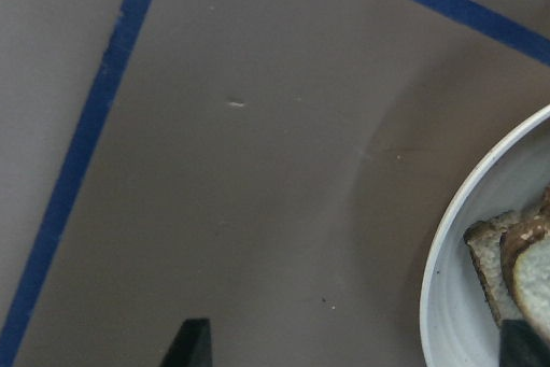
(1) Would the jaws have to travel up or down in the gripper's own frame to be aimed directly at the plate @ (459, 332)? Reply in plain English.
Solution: In the gripper frame, pointing straight at the plate @ (459, 332) requires the gripper to move down.
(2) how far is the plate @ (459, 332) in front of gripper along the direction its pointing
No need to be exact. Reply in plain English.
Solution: The fingertips would draw level with the plate @ (459, 332) after a forward move of 76 millimetres.
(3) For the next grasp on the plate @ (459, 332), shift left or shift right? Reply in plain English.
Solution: The plate @ (459, 332) is positioned to the gripper's right.
